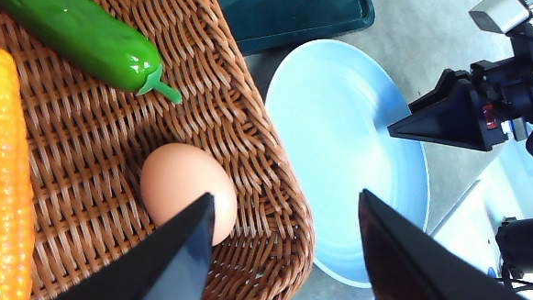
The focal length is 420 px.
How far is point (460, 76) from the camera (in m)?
0.395
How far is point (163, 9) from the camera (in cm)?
24.5
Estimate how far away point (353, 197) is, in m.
0.366
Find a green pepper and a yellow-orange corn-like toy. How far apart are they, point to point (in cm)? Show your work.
Green pepper: pixel (65, 19), depth ≈ 20.6 cm
Yellow-orange corn-like toy: pixel (10, 209), depth ≈ 15.8 cm
Difference in the image plane ≈ 8.1 cm
Depth difference = 20.6 - 15.8 = 4.8 cm
Straight-line distance = √(difference in the image plane² + depth difference²) = √(8.1² + 4.8²) = 9.4 cm
